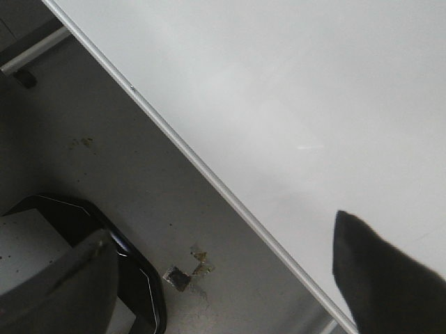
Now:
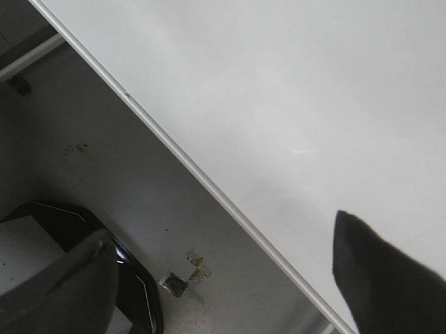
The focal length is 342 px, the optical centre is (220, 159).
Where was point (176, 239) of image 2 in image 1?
[180, 234]
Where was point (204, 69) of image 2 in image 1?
[209, 62]
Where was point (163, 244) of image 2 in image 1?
[167, 238]
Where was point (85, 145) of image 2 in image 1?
[89, 139]
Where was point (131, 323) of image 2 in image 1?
[135, 317]
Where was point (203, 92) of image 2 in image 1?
[208, 85]
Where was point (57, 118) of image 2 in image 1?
[62, 112]
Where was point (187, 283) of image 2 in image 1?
[190, 277]
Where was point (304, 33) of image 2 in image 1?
[312, 25]
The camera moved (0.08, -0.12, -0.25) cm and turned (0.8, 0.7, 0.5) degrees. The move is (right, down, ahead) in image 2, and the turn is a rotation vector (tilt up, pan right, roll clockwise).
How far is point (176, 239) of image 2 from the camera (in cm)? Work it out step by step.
Same point in image 1: (180, 234)
Lens distortion: small
Corrected for the turn = (180, 234) rotated by (-0.8, -0.7, -0.5) degrees = (176, 240)
Parallax in y = 240 - 239 = 1 px, too small to triangulate
Depth by eye ≈ 106.4 cm
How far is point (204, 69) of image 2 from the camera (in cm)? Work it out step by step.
Same point in image 1: (209, 62)
Lens distortion: small
Corrected for the turn = (209, 62) rotated by (-0.8, -0.7, -0.5) degrees = (204, 67)
Parallax in y = 67 - 69 = -2 px, too small to triangulate
Depth by eye ≈ 37.7 cm
